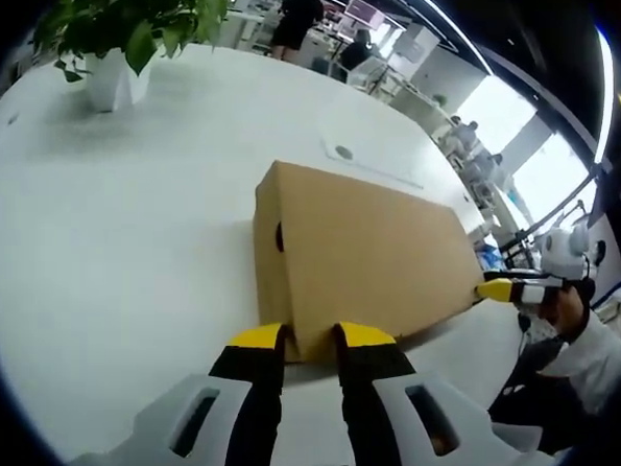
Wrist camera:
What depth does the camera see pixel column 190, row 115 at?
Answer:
Somewhere near 29.8 centimetres.
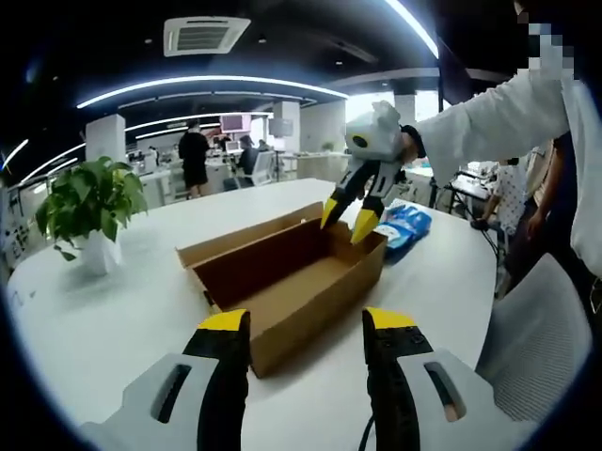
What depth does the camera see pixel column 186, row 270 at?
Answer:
Somewhere near 37.4 centimetres.
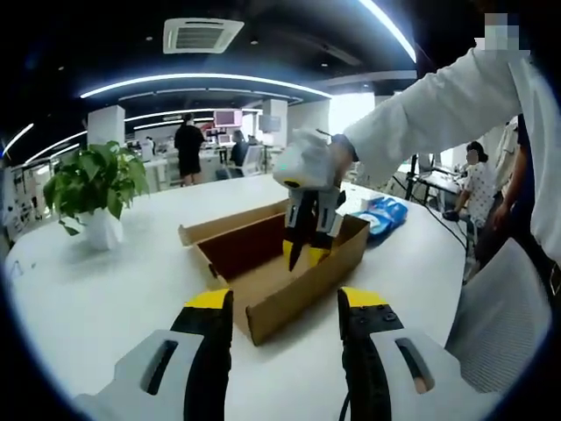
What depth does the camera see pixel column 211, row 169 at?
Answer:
Somewhere near 284.6 centimetres.
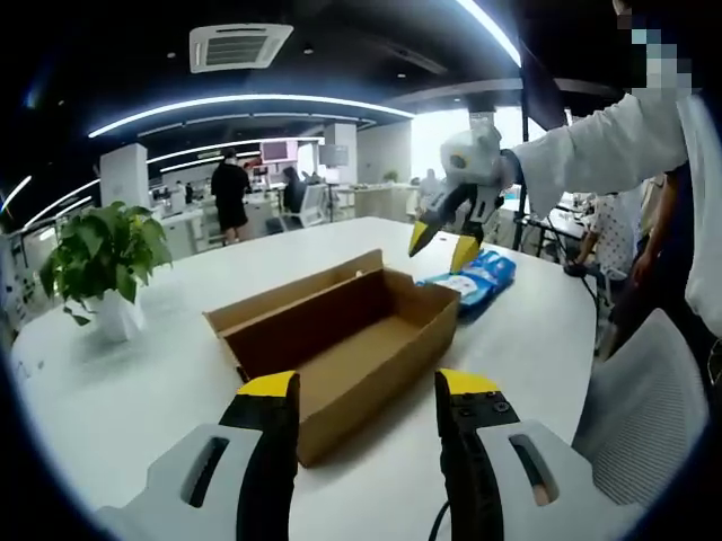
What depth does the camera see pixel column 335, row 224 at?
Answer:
Somewhere near 119.4 centimetres.
